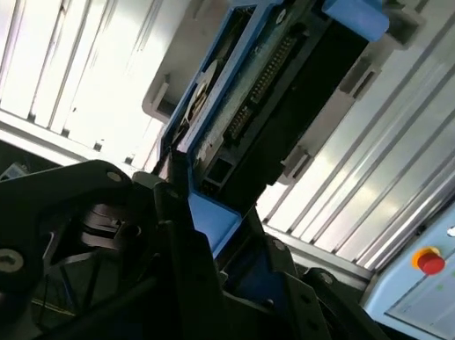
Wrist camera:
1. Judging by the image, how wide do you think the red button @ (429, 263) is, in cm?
2.8 centimeters
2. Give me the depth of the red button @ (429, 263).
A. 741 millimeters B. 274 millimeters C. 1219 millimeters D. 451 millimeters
D
